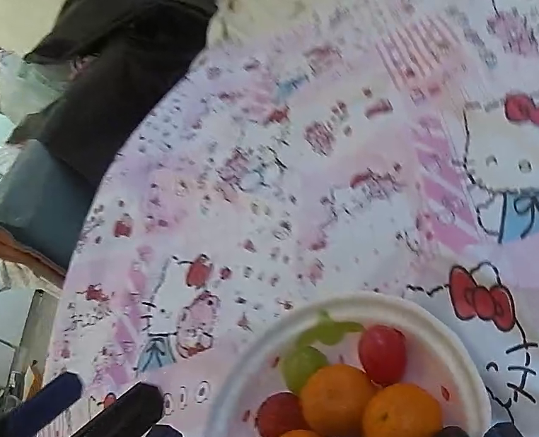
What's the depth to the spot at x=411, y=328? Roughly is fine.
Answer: The estimated depth of the spot at x=411, y=328 from the camera is 237 mm.
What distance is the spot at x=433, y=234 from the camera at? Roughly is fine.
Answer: The distance from the camera to the spot at x=433, y=234 is 253 mm.
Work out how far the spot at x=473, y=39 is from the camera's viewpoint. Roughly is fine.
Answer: The picture puts the spot at x=473, y=39 at a depth of 358 mm.
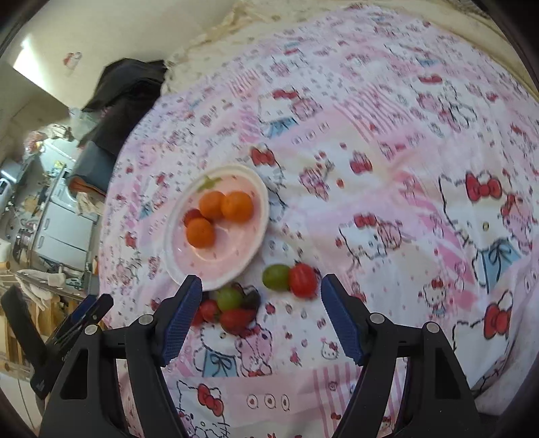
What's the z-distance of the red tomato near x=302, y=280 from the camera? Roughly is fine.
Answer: The distance between the lens and the red tomato near x=302, y=280 is 195 mm.
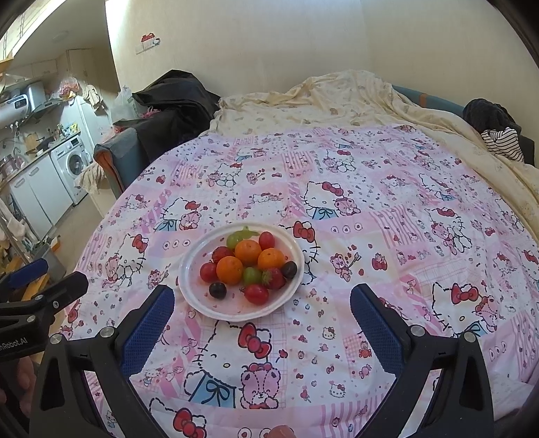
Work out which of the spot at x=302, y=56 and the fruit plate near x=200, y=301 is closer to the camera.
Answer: Of the spot at x=302, y=56 and the fruit plate near x=200, y=301, the camera is closer to the fruit plate near x=200, y=301.
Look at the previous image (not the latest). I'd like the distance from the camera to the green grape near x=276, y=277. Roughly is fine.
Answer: The green grape near x=276, y=277 lies at roughly 211 mm from the camera.
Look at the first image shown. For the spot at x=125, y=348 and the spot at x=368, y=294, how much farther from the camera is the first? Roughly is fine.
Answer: The camera's distance to the spot at x=125, y=348 is greater than its distance to the spot at x=368, y=294 by 137 mm.
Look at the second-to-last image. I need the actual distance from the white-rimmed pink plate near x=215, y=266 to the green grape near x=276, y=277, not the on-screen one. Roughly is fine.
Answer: The segment joining the white-rimmed pink plate near x=215, y=266 and the green grape near x=276, y=277 has a length of 108 mm.
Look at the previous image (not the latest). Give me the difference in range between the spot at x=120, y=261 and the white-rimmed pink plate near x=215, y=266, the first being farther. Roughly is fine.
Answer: The additional distance from the camera to the spot at x=120, y=261, beyond the white-rimmed pink plate near x=215, y=266, is 100 mm.
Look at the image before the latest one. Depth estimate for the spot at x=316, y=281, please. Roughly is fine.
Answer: The z-distance from the camera to the spot at x=316, y=281 is 198 mm.
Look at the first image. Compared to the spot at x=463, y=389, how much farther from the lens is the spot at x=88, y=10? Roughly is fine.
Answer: With the spot at x=463, y=389 set to zero depth, the spot at x=88, y=10 sits at 868 mm.
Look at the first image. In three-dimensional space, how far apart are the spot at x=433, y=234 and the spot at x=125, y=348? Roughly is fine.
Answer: Measured point to point, the spot at x=433, y=234 and the spot at x=125, y=348 are 305 mm apart.
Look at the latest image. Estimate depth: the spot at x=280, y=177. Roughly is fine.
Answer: The camera sees the spot at x=280, y=177 at a depth of 549 mm.
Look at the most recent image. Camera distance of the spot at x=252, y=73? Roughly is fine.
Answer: The spot at x=252, y=73 has a depth from the camera of 1344 mm.
